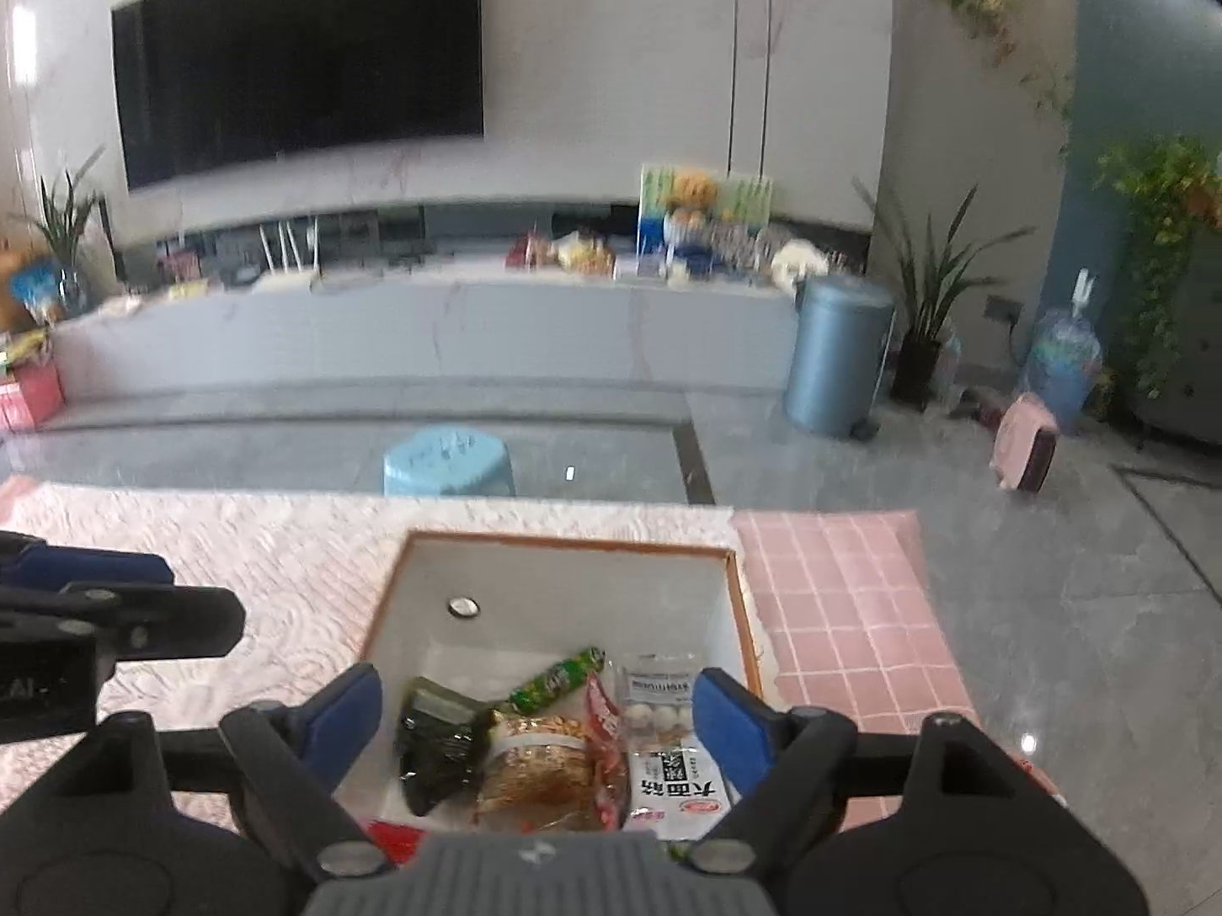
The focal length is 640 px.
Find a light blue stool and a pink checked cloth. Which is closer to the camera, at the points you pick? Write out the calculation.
Light blue stool: pixel (448, 465), depth ~ 116.8 cm
Pink checked cloth: pixel (844, 600), depth ~ 51.3 cm
Compare the depths: 51.3 < 116.8
Closer: pink checked cloth
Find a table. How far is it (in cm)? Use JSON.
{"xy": [212, 550], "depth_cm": 56.8}
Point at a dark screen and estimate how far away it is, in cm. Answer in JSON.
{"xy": [296, 70], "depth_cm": 135.5}
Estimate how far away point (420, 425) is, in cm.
161.5
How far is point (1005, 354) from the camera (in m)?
1.82
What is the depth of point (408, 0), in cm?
122.9
